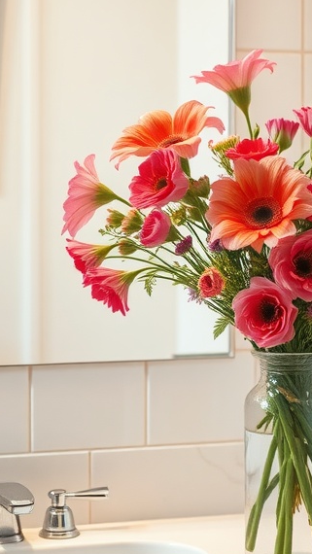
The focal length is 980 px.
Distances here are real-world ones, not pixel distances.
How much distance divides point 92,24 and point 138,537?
27.5 inches

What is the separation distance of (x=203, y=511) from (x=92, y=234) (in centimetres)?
42

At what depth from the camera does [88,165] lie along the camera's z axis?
3.68 ft

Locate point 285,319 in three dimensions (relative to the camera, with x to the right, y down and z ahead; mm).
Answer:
(131, 43, 991)

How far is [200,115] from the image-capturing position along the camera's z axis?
1.07 metres

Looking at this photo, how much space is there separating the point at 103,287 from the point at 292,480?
1.00 ft

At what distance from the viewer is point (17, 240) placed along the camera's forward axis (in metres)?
1.34

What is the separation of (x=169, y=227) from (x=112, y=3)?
1.45ft

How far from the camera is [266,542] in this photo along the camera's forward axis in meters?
1.14

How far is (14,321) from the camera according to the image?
4.40 ft

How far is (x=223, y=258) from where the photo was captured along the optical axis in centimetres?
108

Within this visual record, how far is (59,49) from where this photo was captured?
52.9 inches

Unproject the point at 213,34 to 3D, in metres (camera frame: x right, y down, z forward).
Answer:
(0.08, -0.35, 1.38)

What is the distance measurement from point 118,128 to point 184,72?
5.0 inches

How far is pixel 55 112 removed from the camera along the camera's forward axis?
4.42ft

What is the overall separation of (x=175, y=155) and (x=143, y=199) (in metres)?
0.06

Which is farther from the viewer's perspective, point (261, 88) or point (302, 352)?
point (261, 88)

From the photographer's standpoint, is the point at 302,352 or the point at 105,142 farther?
the point at 105,142

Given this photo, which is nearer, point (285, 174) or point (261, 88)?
point (285, 174)

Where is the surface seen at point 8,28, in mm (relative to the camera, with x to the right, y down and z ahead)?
(-201, -338, 1322)

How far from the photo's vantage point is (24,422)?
1330mm
